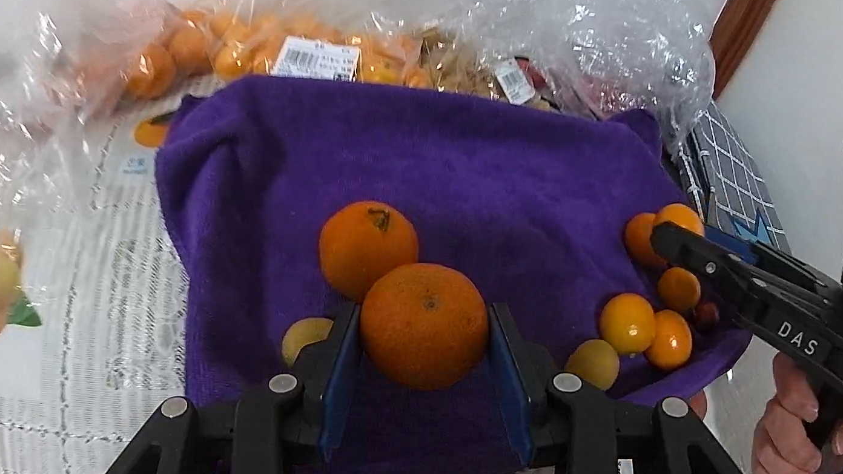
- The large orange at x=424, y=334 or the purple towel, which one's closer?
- The large orange.
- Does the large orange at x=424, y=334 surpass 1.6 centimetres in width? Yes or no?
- Yes.
